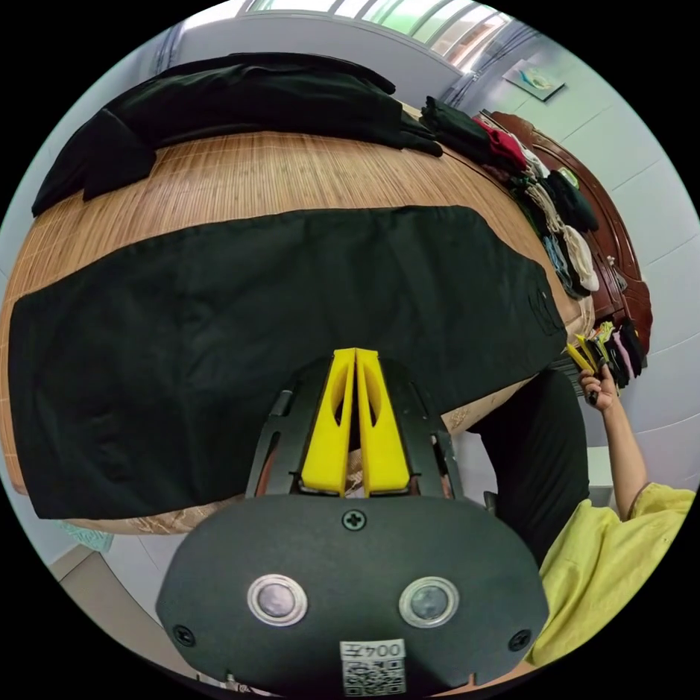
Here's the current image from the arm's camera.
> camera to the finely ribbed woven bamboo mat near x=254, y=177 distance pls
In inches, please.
Approximately 7.7 in.
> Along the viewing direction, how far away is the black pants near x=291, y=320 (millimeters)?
I'd estimate 160 mm.
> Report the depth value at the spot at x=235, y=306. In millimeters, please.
147 mm, roughly.
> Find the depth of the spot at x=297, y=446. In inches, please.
Close to 2.7 in.
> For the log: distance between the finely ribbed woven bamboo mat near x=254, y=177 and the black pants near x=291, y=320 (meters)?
It's about 0.208 m.
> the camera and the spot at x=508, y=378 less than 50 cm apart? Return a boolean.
True
